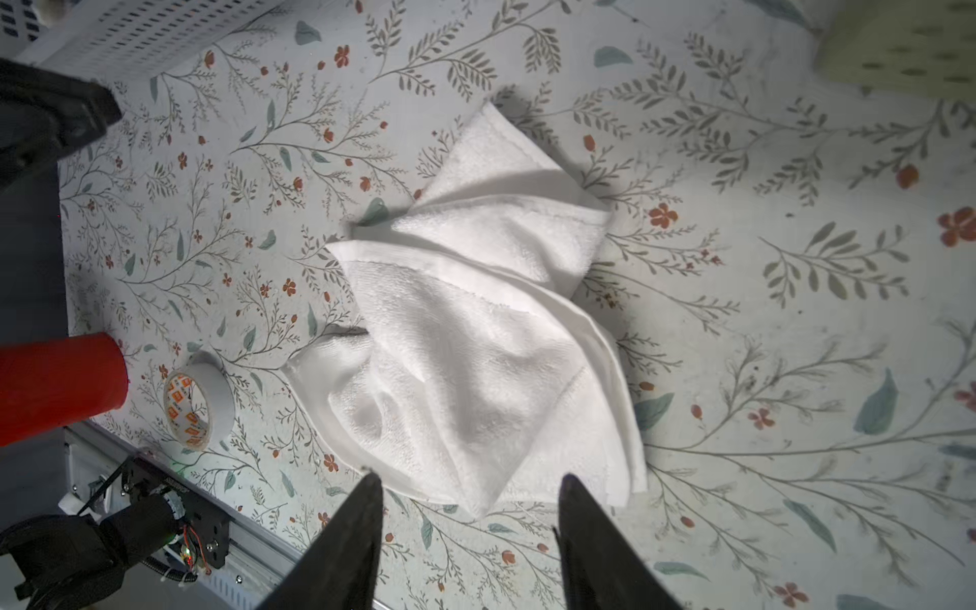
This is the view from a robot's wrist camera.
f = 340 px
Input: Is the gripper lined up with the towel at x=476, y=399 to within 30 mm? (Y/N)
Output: N
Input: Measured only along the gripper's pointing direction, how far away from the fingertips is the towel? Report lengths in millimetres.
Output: The gripper's remaining advance to be level with the towel is 111 mm.
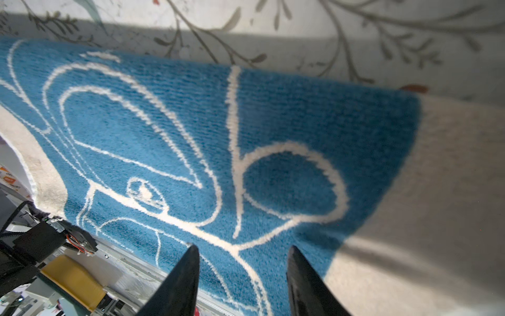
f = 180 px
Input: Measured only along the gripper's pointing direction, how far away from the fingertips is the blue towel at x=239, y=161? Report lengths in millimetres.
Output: The gripper's remaining advance to be level with the blue towel is 13 mm.
